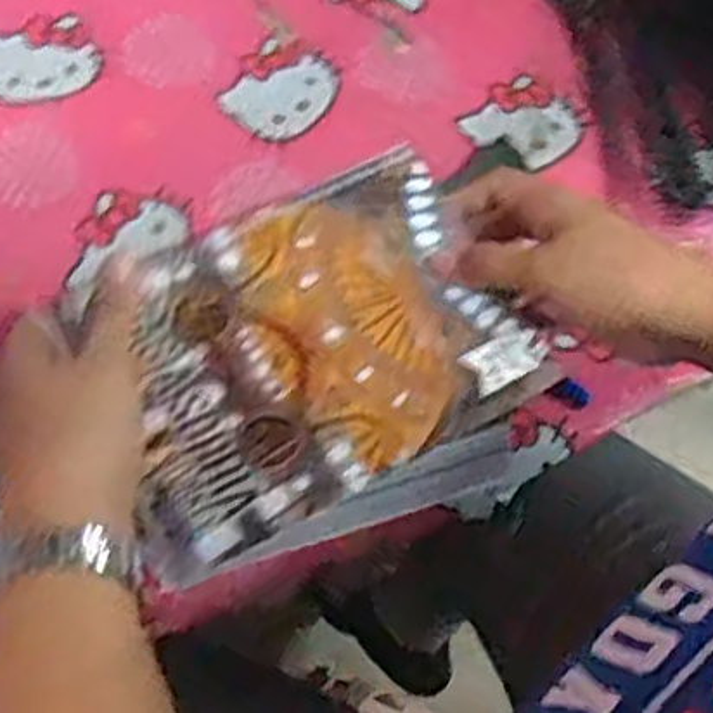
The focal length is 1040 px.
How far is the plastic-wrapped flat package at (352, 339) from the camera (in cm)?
49.0
